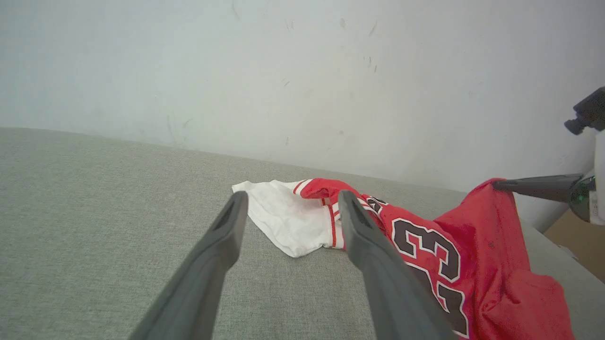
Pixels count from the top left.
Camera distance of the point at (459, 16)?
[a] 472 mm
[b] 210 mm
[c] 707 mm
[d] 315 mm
a
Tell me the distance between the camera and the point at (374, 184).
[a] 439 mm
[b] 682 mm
a
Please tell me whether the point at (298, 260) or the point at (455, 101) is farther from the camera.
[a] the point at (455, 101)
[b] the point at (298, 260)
a
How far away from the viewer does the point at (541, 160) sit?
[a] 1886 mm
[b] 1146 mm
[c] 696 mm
c
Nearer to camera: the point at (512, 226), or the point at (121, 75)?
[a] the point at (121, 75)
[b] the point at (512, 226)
b
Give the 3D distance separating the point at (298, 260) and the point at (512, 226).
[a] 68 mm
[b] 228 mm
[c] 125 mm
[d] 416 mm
b
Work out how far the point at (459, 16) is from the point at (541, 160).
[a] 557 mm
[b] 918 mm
a
